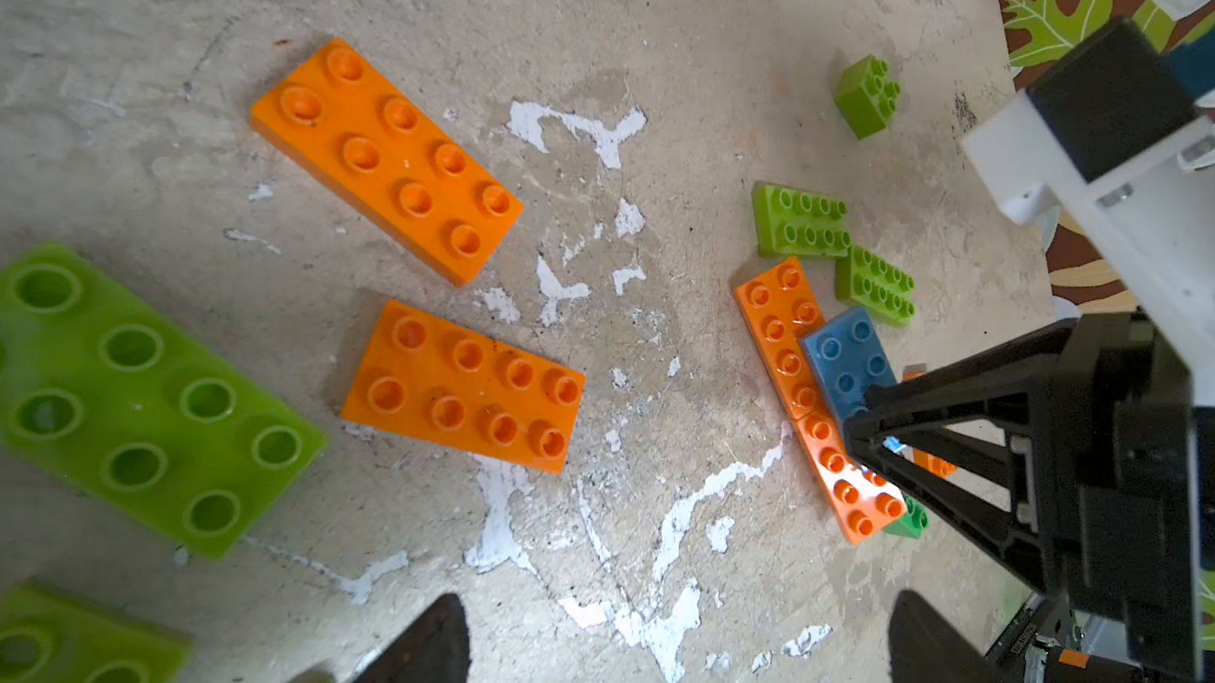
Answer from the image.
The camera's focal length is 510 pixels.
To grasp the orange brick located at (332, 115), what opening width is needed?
1.2 inches
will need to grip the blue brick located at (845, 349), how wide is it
1.3 inches
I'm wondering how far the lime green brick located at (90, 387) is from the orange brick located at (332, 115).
3.0 inches
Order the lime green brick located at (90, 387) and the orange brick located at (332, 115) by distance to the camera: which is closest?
The lime green brick
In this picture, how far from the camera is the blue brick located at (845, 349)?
8.8 inches
